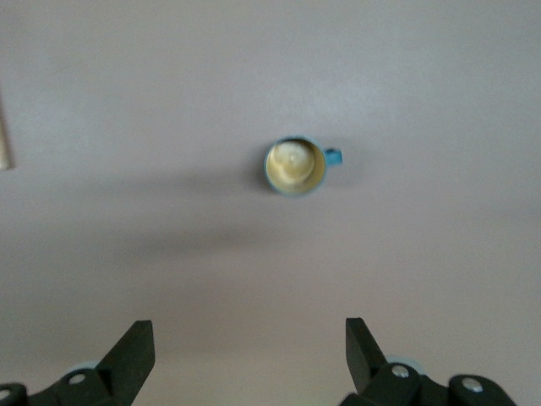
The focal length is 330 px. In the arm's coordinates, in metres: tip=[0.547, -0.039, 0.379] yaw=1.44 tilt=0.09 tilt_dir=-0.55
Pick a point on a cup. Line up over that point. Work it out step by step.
Cup: pixel (297, 162)
Where the gripper would land: (272, 193)
Offset right in the image ≈ 0.041 m
Offset up in the image ≈ 0.050 m
Image right, in the arm's axes = (cos(yaw), sin(yaw)) = (cos(1.44), sin(1.44)) = (0.130, 0.991)
Image up, in the arm's axes = (-sin(yaw), cos(yaw)) = (-0.991, 0.130)
Move = offset right × image right + offset up × image up = 0.041 × (0.130, 0.991) + 0.050 × (-0.991, 0.130) = (-0.044, 0.047) m
New position = tip + move = (0.547, -0.039) + (-0.044, 0.047) = (0.503, 0.008) m
Length of the move = √((-0.044)² + 0.047²) = 0.064 m
Lined up already (within 0.02 m)? 0.064 ≥ 0.02, so no
